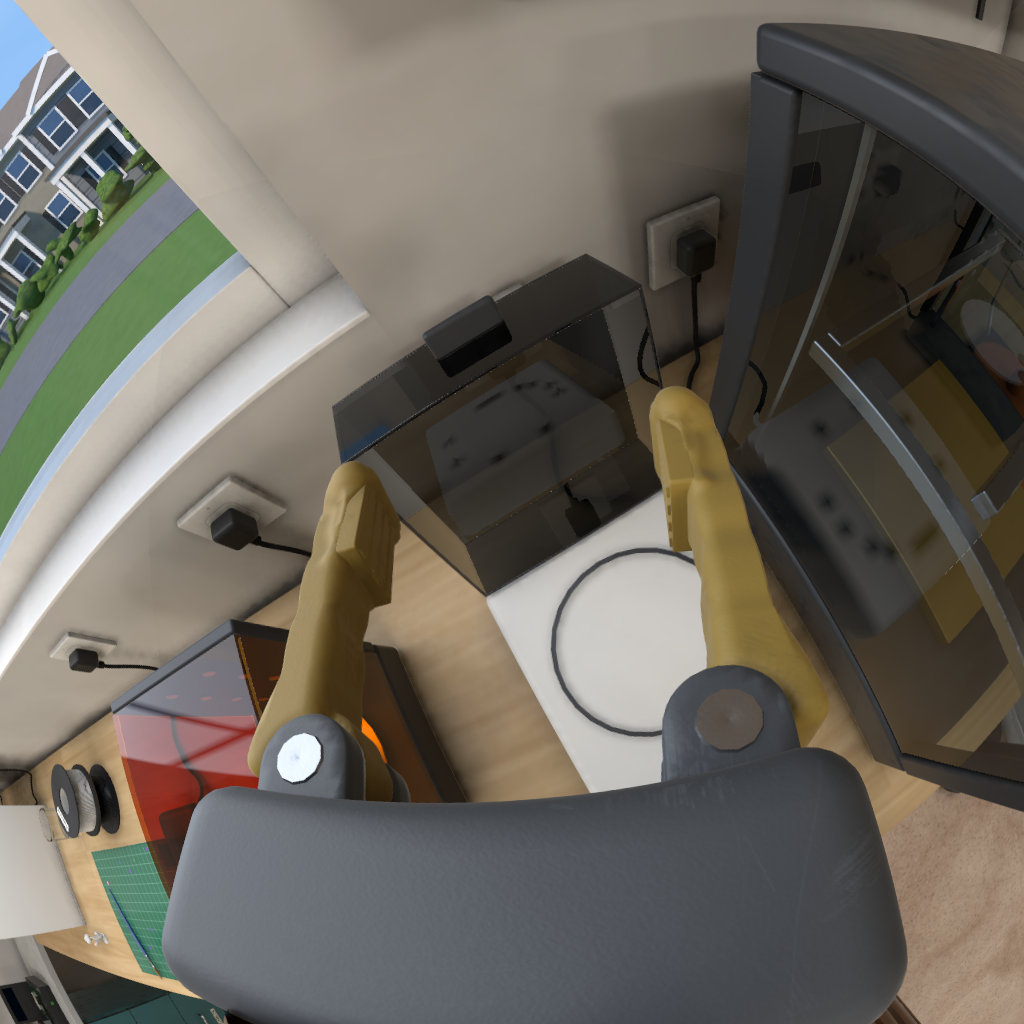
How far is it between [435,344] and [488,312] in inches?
1.51

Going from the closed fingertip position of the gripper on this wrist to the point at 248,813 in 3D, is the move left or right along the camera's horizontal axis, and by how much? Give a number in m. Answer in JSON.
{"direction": "left", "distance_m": 0.034}

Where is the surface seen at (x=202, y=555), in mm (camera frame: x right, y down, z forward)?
(-340, 48, 429)

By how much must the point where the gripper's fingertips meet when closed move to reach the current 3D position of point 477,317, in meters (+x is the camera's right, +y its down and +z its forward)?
(-0.022, -0.106, 0.133)

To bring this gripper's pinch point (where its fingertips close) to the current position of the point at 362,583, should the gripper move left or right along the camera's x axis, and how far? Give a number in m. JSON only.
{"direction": "left", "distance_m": 0.039}

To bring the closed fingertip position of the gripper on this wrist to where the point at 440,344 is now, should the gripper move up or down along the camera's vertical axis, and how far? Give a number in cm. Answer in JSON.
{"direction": "up", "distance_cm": 9.0}

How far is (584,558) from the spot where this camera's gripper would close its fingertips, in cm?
29.5

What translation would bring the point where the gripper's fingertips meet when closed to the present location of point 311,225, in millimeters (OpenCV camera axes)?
(-122, -160, 90)

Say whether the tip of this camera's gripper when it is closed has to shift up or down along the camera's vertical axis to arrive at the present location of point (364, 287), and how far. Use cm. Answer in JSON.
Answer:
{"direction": "up", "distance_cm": 14.2}

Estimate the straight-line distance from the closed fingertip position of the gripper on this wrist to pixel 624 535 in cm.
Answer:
29.9

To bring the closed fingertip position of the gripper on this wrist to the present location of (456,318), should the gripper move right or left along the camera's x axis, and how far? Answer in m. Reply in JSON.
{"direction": "left", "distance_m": 0.035}

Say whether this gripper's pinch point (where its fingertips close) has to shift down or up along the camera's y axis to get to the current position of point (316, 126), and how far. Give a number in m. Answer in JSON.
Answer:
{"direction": "up", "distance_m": 0.195}

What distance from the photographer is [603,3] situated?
15.2cm

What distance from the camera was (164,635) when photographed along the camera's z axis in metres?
0.515

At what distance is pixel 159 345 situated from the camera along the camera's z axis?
289mm

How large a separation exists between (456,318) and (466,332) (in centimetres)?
1.2

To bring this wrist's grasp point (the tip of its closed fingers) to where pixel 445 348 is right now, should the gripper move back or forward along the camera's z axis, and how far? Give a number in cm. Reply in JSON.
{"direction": "forward", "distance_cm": 14.0}

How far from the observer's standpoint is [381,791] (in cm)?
6.7

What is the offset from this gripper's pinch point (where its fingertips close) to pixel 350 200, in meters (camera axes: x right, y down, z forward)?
(-0.098, -0.174, 0.088)
